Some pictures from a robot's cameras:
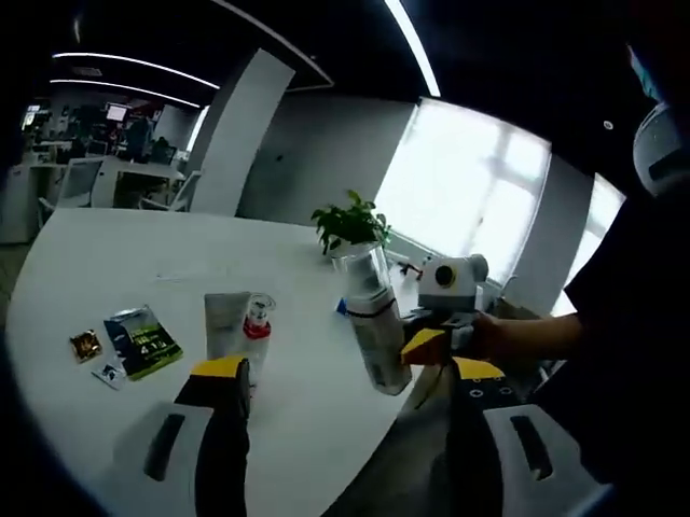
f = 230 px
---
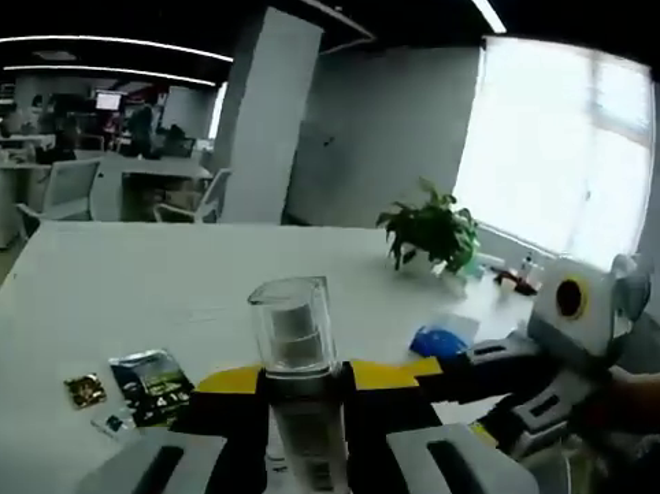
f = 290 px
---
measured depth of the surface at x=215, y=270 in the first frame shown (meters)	0.58
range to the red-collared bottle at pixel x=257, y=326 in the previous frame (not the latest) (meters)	0.27
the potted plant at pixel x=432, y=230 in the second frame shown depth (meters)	1.00
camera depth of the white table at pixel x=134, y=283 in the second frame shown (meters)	0.58
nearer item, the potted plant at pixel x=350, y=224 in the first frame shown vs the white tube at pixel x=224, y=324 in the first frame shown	white tube
